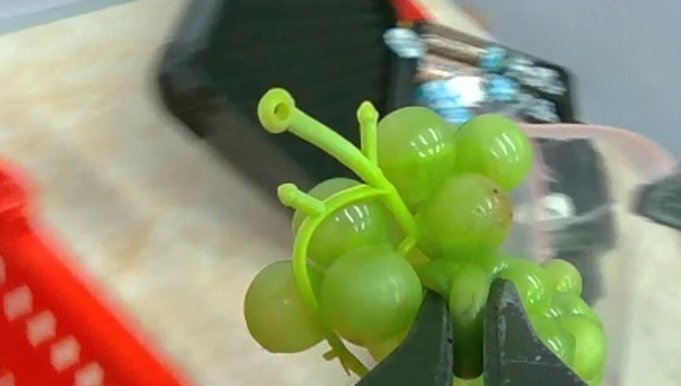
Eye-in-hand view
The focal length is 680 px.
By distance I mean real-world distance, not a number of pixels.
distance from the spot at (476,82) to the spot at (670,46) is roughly 27 cm
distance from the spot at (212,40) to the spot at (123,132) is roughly 19 cm
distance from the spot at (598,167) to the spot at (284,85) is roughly 31 cm
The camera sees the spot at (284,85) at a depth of 56 cm.
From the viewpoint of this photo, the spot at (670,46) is 77 cm away.
